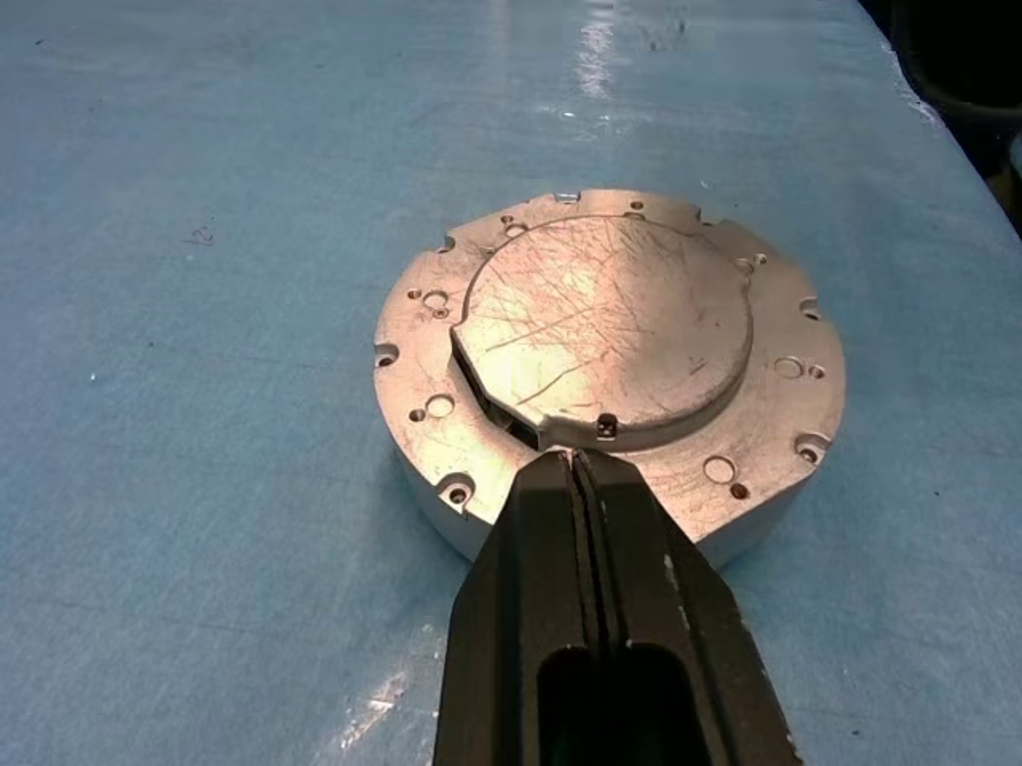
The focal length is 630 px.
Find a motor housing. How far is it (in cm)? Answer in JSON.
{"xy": [479, 461], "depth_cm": 11.5}
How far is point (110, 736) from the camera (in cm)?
11.4
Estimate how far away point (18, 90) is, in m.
0.276
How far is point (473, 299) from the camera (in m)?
0.132
